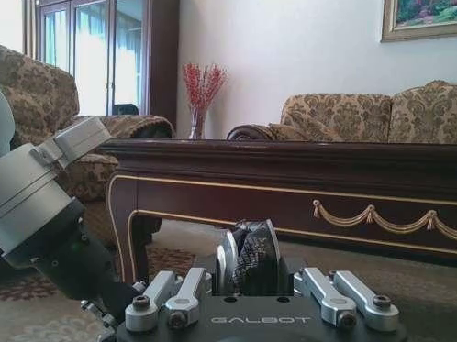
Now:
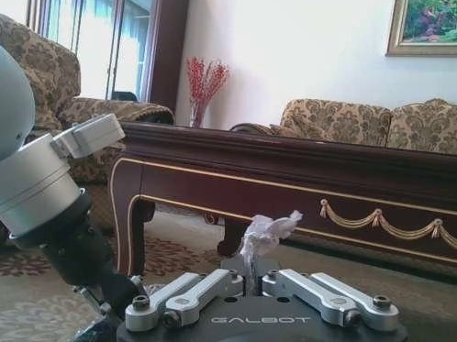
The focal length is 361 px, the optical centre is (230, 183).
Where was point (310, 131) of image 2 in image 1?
[309, 127]
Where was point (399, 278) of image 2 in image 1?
[412, 267]
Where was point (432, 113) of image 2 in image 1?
[433, 95]
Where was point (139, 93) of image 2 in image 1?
[139, 105]
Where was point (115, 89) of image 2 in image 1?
[115, 103]
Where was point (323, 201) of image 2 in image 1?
[315, 201]
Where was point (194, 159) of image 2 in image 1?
[185, 171]
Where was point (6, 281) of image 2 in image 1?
[17, 306]
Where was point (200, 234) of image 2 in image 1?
[210, 241]
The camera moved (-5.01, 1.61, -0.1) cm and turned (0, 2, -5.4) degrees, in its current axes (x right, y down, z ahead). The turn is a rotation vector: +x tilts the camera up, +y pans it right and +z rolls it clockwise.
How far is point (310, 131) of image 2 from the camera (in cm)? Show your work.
Same point in image 1: (309, 127)
Lens distortion: small
Corrected for the turn = (309, 127) rotated by (0, -2, 5.4) degrees = (301, 134)
Shift in x = 301 - 310 = -9 px, too small to triangulate
Depth by eye ≈ 210.3 cm
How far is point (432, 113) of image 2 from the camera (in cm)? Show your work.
Same point in image 1: (433, 95)
Lens distortion: small
Corrected for the turn = (433, 95) rotated by (0, -2, 5.4) degrees = (424, 115)
Shift in x = 424 - 432 = -8 px, too small to triangulate
Depth by eye ≈ 227.5 cm
